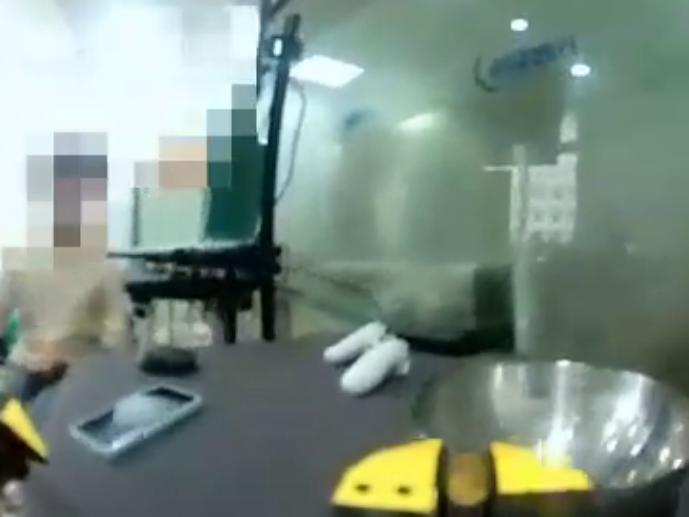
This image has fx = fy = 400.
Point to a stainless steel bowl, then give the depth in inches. column 561, row 424, 11 in
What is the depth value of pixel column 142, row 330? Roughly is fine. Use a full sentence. The distance from the camera to pixel column 142, row 330 is 64 in.
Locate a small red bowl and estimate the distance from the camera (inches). No small red bowl in view, so I can't say.
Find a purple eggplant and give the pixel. No purple eggplant in view, so I can't say.
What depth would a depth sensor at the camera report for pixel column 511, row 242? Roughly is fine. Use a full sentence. From where the picture was taken, pixel column 511, row 242 is about 26 in away.
